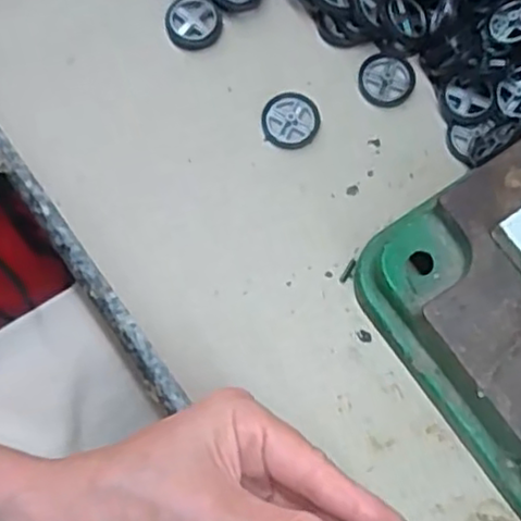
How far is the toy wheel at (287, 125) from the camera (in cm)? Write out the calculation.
Edges: (260, 121), (321, 121)
True size ≈ 2.9 cm
Size in the image = 321 - 260 = 61 px
Focal length ≈ 720 px
Distance from the camera = focal length * true size / size in the image = 720 * 2.9 / 61 = 34.2 cm
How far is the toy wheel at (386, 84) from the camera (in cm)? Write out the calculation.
Edges: (357, 81), (415, 81)
True size ≈ 2.9 cm
Size in the image = 415 - 357 = 58 px
Distance from the camera = focal length * true size / size in the image = 720 * 2.9 / 58 = 36.0 cm
